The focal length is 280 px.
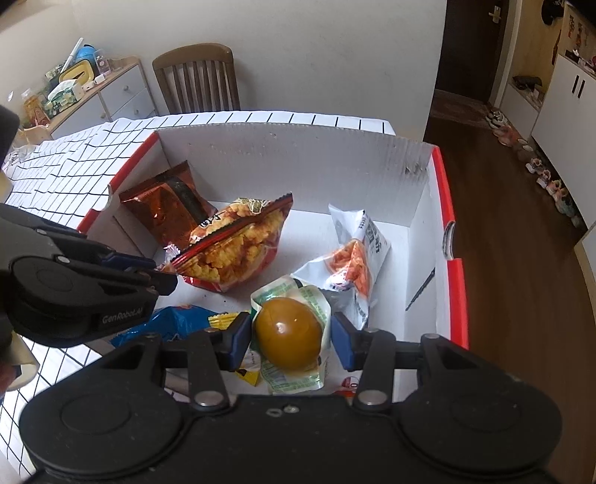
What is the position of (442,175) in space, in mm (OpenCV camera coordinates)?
(109, -57, 175)

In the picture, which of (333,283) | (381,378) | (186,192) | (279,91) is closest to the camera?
(381,378)

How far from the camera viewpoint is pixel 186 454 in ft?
0.126

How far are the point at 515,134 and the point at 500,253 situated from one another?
1.340 meters

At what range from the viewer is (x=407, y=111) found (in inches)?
38.51

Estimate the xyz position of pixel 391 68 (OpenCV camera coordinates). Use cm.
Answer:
(37.5, -70.7, 83.5)

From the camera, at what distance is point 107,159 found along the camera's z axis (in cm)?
42.1

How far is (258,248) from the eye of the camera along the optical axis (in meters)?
0.211

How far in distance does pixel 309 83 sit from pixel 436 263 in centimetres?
105.8

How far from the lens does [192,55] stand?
0.847 metres

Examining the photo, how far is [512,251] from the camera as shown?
1088 mm

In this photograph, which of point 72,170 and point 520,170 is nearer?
point 72,170

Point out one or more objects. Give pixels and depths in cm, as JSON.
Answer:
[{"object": "white snack bag", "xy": [358, 253], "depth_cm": 17.2}, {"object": "wooden chair", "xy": [197, 78], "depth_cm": 96.3}, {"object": "packaged brown egg", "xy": [289, 333], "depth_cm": 11.6}, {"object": "orange puffed-snack bag", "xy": [238, 246], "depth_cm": 20.2}, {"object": "brown foil bag", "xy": [168, 209], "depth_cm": 23.2}]

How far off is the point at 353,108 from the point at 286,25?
1.471ft

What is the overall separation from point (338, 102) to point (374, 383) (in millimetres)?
1167

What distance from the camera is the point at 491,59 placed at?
61.72 inches

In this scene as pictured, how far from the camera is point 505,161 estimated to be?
1490mm
